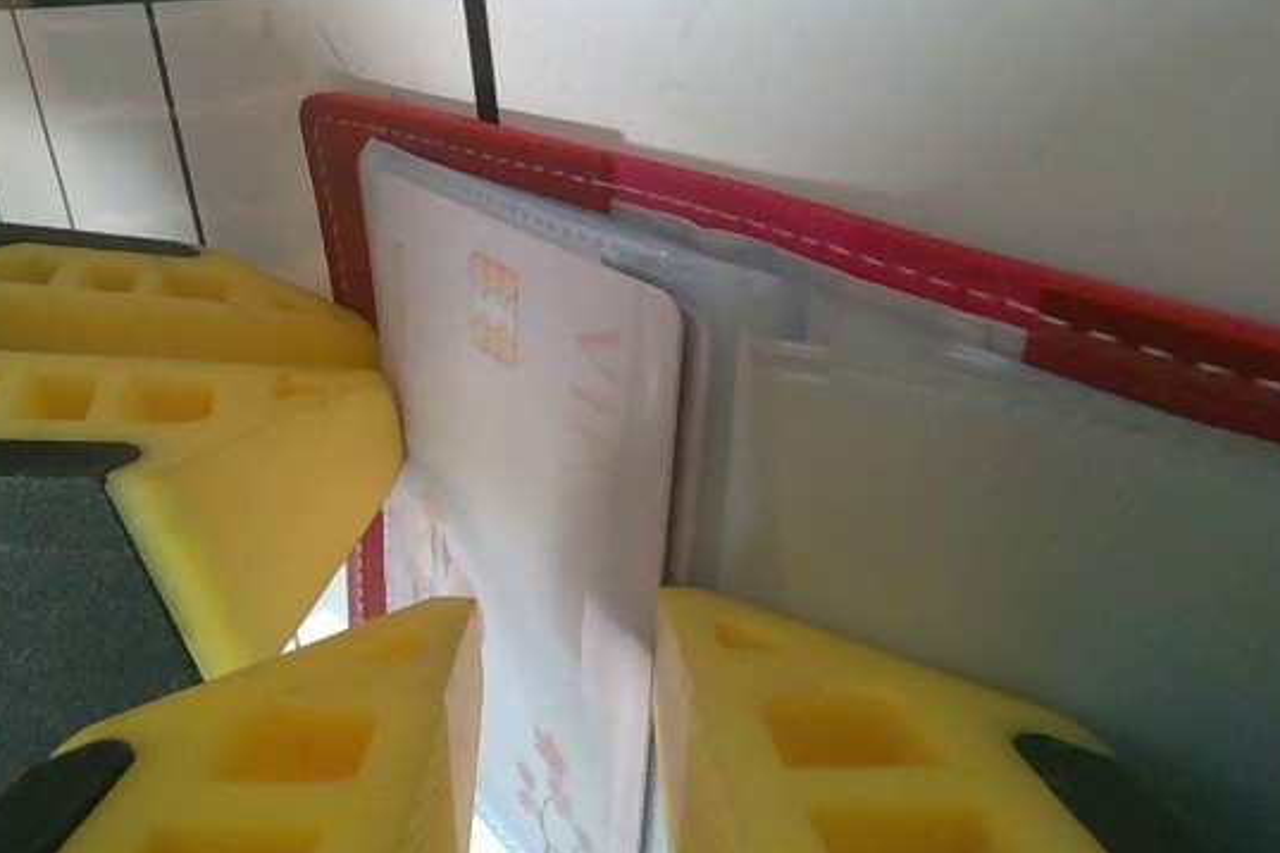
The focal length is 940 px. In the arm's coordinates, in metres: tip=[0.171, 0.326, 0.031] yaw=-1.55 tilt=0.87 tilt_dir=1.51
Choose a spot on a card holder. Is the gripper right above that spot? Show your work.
Card holder: pixel (1188, 346)
Where the gripper would land: (629, 601)
Gap right in the picture ≈ 0.041 m
Gap up in the picture ≈ 0.041 m
Picture right, in the arm's axes = (cos(yaw), sin(yaw)) = (cos(-1.55), sin(-1.55)) = (0.021, -1.000)
Picture up, in the arm's axes = (-sin(yaw), cos(yaw)) = (1.000, 0.021)
Move = gap right · picture right + gap up · picture up = 0.041 · (0.021, -1.000) + 0.041 · (1.000, 0.021) = (0.042, -0.040) m
Goal = tip + move = (0.171, 0.326) + (0.042, -0.040) = (0.213, 0.286) m
Length of the move = √(0.042² + (-0.040)²) = 0.058 m
Lined up (within 0.02 m)? 0.058 ≥ 0.02, so no
